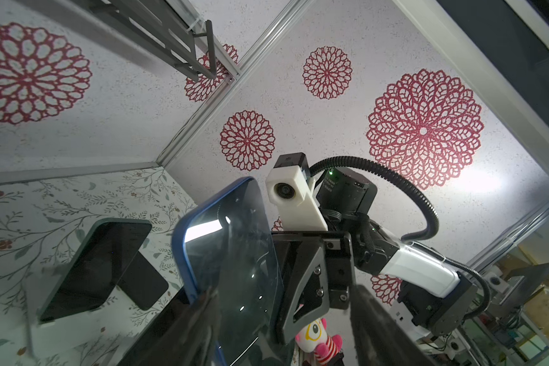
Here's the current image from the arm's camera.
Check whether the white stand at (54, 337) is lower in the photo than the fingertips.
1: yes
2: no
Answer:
1
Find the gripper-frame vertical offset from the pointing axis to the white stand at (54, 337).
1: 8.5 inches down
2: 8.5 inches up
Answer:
1
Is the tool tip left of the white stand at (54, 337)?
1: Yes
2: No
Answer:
2
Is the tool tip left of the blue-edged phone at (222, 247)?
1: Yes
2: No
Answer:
2
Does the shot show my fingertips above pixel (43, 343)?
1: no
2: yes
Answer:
2
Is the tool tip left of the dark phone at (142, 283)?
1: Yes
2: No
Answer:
2
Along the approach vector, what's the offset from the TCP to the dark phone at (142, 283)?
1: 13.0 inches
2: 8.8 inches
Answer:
2
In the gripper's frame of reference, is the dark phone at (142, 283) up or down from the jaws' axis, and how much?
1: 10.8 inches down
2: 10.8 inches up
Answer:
1
